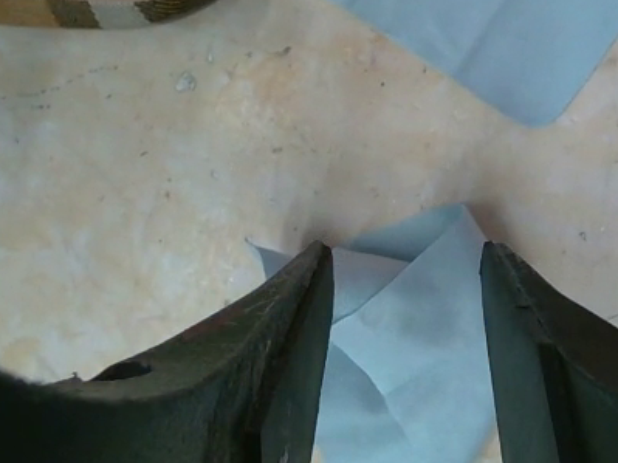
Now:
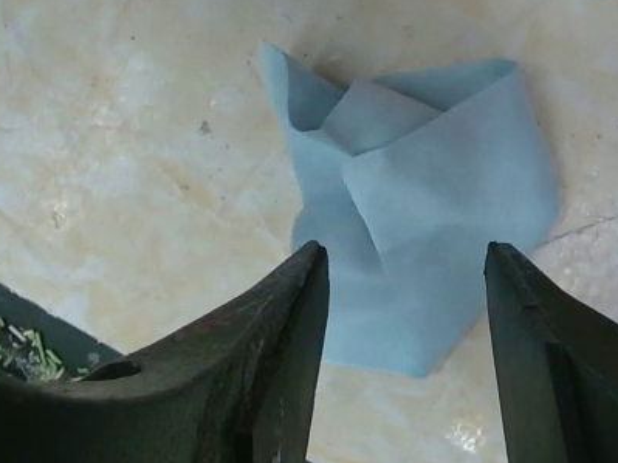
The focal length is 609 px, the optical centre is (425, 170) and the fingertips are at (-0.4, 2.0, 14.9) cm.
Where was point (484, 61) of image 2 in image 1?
[441, 206]
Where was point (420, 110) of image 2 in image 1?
[390, 265]
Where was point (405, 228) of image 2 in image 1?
[400, 369]
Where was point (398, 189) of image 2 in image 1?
[384, 339]
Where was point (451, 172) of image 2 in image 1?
[426, 316]
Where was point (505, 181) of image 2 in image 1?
[477, 314]
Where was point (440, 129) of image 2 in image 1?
[410, 278]
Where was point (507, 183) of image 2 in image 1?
[479, 315]
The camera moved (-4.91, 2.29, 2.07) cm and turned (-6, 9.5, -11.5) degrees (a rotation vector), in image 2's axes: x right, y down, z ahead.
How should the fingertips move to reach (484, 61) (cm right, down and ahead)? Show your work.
Match in image 1: (441, 206)
Lens distortion: small
With the camera's turn undone = (441, 206) rotated by (6, -9.5, 11.5) degrees = (339, 135)
Parallax in x = 339 - 484 = -145 px
Pixels from centre = 339 - 425 = -86 px
Depth = (focal length * move right - pixels from centre * move ahead) / parallax = (609 * (-4.91) - (-86) * 2.07) / (-145) = (-2990.19 - (-178.02)) / (-145) = -2812.17 / (-145) = 19.4 cm
Right of the camera = (x - centre x) * depth / focal length = (484 - 425) * 19.4 / 609 = 1.9 cm
Down from the camera = (y - centre y) * depth / focal length = (61 - 170) * 19.4 / 609 = -3.5 cm
Offset = (right, down, depth) - fingertips = (1.9, -3.5, 19.4) - (-0.4, 2.0, 14.9) = (2.3, -5.5, 4.5) cm
Between the fingers? no
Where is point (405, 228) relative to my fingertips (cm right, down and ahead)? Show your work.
Match in image 1: (400, 369)
Lens distortion: small
With the camera's turn undone = (400, 369) rotated by (6, -9.5, 11.5) degrees = (267, 286)
Parallax in x = 267 - 405 = -138 px
Pixels from centre = 267 - 425 = -158 px
Depth = (focal length * move right - pixels from centre * move ahead) / parallax = (609 * (-4.91) - (-158) * 2.07) / (-138) = (-2990.19 - (-327.06)) / (-138) = -2663.13 / (-138) = 19.3 cm
Right of the camera = (x - centre x) * depth / focal length = (405 - 425) * 19.3 / 609 = -0.6 cm
Down from the camera = (y - centre y) * depth / focal length = (228 - 170) * 19.3 / 609 = 1.8 cm
Offset = (right, down, depth) - fingertips = (-0.6, 1.8, 19.3) - (-0.4, 2.0, 14.9) = (-0.2, -0.2, 4.4) cm
Between the fingers? no
